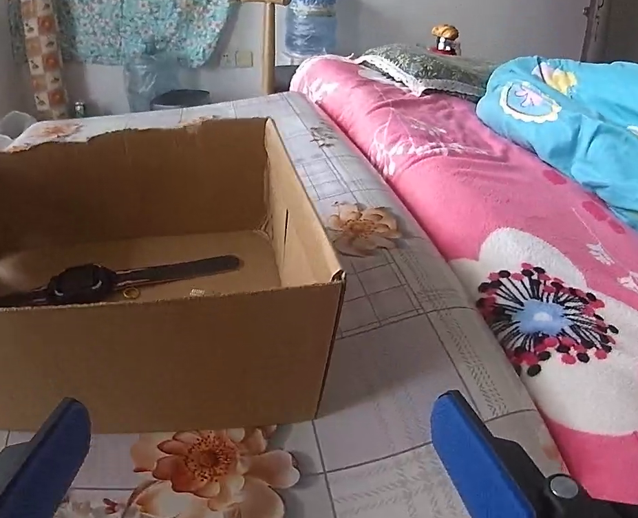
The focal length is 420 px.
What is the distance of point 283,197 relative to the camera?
0.980 feet

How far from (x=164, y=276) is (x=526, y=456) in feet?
1.012

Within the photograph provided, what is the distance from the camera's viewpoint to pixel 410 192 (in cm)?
48.4

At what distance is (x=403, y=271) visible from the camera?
0.346 metres

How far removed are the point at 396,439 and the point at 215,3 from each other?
2.157 metres

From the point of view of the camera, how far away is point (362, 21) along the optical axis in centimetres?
198.9

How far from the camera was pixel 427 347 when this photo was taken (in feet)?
0.923

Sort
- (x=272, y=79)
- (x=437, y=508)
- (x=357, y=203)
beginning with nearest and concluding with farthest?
(x=437, y=508) < (x=357, y=203) < (x=272, y=79)

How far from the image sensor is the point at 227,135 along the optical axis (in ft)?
1.128

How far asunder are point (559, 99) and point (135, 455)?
722 mm

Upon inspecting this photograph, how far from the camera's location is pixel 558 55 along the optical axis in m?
2.182

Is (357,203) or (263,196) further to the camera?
(357,203)

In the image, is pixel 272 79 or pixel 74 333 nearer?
pixel 74 333

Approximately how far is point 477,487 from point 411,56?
92.3 cm

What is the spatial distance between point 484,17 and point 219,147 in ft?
7.883

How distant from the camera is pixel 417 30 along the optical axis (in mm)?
2053

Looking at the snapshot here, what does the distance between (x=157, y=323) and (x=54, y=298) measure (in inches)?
7.60

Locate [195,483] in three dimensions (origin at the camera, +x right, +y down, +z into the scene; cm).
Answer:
(-6.5, 12.4, 20.2)

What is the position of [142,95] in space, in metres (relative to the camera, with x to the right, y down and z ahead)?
(-0.822, -0.800, 1.801)

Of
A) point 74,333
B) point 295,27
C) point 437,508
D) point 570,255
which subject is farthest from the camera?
point 295,27

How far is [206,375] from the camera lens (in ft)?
0.638

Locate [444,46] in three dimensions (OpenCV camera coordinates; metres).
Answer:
(0.401, -0.643, 1.136)

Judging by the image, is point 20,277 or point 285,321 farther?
point 20,277
